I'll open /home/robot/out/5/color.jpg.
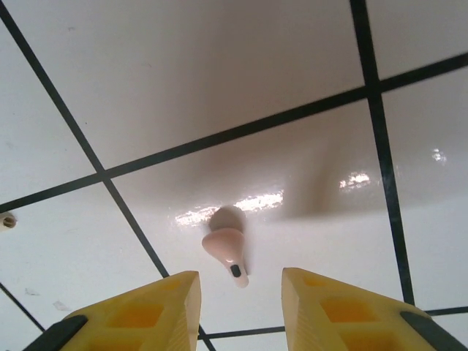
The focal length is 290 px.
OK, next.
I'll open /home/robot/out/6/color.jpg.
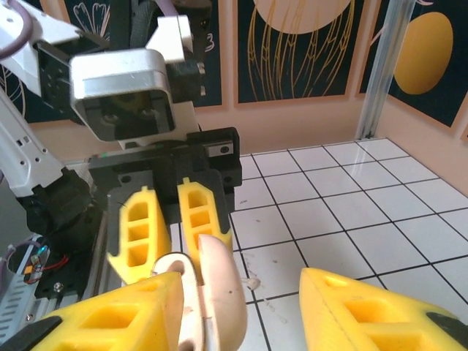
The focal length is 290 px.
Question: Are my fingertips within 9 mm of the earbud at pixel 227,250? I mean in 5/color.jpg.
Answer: No.

